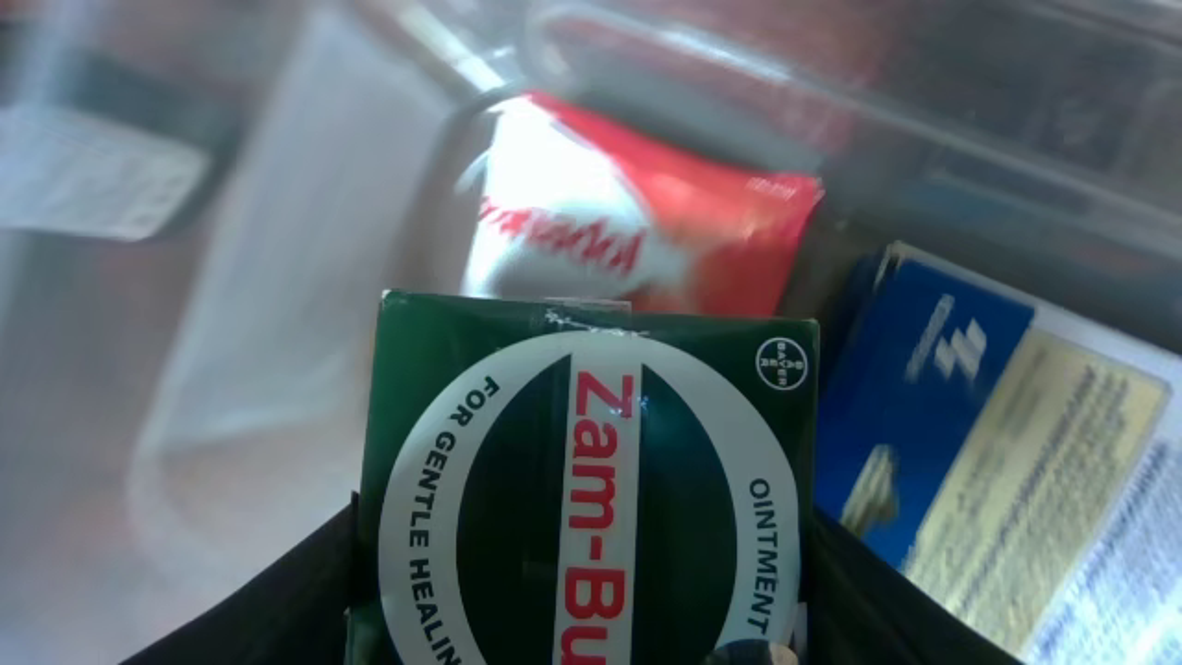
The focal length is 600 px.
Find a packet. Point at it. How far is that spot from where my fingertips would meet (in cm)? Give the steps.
Where the fingertips would meet: at (584, 550), depth ~ 9.5 cm
Packet: at (584, 505), depth ~ 7.6 cm
Forward = object depth - fingertip depth = 7.6 - 9.5 = -1.9 cm
Right of the fingertips ~ 0.0 cm
Down from the fingertips ~ -1.3 cm
Straight-line distance = sqrt(forward**2 + right**2 + down**2) = sqrt((-1.9)**2 + 0.0**2 + (-1.3)**2) = 2.3 cm
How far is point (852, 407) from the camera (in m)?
0.13
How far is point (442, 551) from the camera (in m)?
0.07
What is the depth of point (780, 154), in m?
0.15
